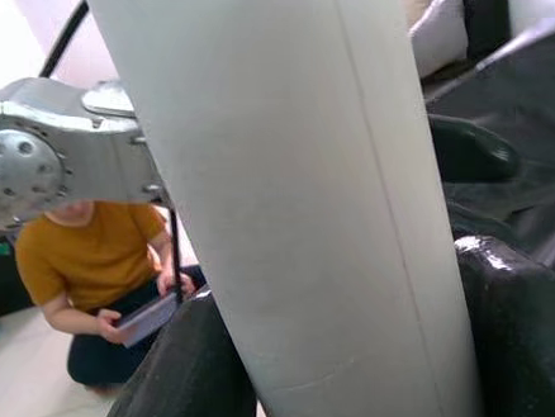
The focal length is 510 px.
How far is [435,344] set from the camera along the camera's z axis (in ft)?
0.21

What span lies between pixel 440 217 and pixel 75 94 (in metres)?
0.23

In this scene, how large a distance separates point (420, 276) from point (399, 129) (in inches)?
0.72

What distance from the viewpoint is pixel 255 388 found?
0.239ft

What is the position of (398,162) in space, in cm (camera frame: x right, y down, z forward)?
(1.4, -0.5, 6.0)

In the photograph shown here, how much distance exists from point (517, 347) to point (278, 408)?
0.03 metres

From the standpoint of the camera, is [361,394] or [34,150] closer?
[361,394]

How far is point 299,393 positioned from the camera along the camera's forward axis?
6.7cm

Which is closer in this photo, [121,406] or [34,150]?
[121,406]

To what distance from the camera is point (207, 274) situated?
0.07m

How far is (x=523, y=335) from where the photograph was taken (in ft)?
0.20

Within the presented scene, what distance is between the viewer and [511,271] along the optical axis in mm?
69

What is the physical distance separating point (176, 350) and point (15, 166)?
0.685 ft

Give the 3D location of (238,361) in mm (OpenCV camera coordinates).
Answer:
(-5, 21, 71)

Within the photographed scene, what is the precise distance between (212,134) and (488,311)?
0.144ft

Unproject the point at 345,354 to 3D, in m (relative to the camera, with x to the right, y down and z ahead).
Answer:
(0.008, 0.018, 0.063)

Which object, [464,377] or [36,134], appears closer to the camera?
[464,377]

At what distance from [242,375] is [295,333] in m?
0.01

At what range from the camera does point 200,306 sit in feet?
0.25

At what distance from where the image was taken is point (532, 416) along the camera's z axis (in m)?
0.06

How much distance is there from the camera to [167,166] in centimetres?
6.2
